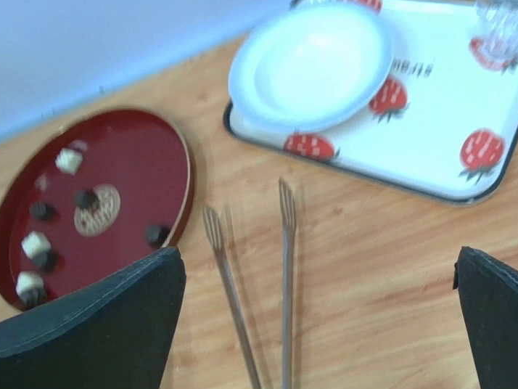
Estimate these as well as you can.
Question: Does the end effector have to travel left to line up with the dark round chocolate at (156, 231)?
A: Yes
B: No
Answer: A

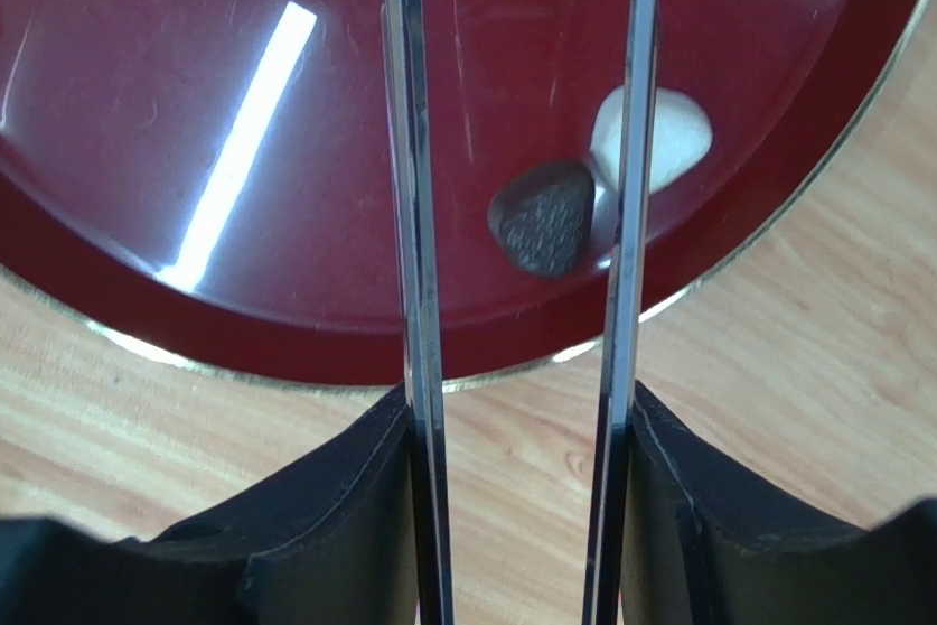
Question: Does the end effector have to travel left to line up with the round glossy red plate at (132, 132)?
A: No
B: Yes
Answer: B

